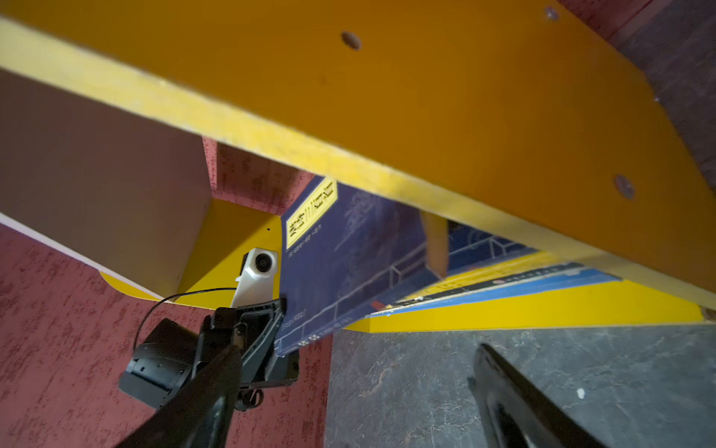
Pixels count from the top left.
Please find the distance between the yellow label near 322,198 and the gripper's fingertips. 132 millimeters
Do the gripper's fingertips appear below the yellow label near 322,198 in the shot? yes
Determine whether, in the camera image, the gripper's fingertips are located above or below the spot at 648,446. above
